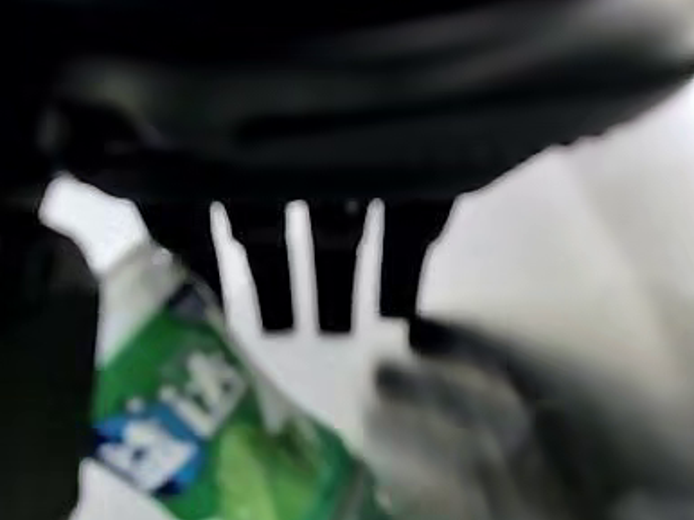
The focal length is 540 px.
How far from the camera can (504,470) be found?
0.196m

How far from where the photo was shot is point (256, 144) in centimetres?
7.2

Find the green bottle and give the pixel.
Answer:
(231,474)

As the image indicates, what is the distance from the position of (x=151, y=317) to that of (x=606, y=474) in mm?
164

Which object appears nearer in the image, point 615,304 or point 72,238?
point 72,238

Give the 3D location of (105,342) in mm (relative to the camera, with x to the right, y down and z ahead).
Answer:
(-53, 18, 117)

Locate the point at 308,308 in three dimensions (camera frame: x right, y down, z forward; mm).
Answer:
(-16, 21, 227)

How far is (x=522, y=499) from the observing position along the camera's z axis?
191mm

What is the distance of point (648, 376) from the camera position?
0.195 m

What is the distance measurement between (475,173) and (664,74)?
2.5 centimetres

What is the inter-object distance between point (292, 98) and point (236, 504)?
100 millimetres

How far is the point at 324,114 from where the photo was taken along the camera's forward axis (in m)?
0.066

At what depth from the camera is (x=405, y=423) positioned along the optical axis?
20.7 centimetres

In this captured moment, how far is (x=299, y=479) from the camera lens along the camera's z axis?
132mm

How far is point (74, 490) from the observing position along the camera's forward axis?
3.06 inches

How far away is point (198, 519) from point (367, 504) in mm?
53

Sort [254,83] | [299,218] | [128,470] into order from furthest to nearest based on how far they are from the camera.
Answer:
[299,218] → [128,470] → [254,83]

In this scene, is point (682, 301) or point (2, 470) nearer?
point (2, 470)
